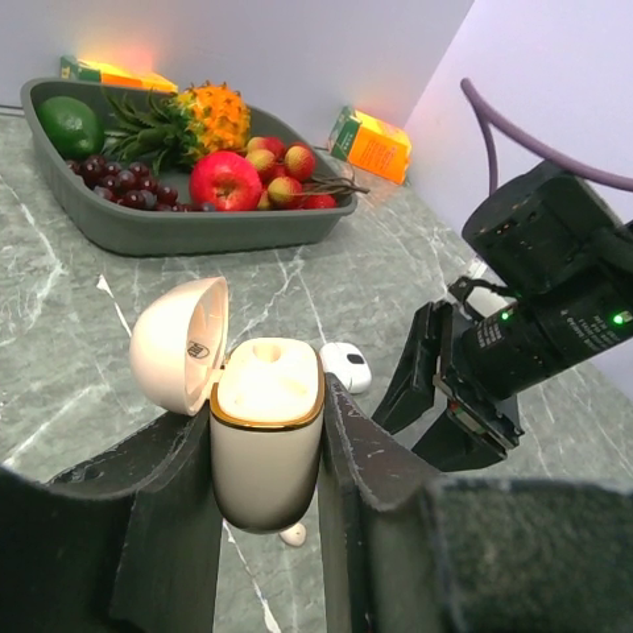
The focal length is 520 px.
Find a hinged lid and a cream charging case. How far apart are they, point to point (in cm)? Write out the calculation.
Hinged lid: at (177, 346), depth: about 9.3 cm
Cream charging case: at (265, 392), depth: about 10.9 cm
Difference across the image: about 1.8 cm
Depth difference = 10.9 - 9.3 = 1.6 cm
Distance = sqrt(difference across the image^2 + depth difference^2) = sqrt(1.8^2 + 1.6^2) = 2.4 cm
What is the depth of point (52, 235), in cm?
47.2
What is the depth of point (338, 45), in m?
0.792
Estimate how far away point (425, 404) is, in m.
0.356
